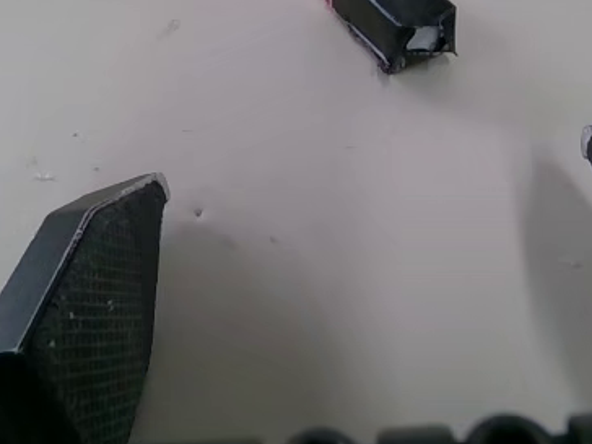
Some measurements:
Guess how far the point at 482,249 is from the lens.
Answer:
Around 4.2in.
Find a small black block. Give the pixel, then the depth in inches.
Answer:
391,5, 4.7in
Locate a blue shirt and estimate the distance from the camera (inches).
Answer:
Not in the image.
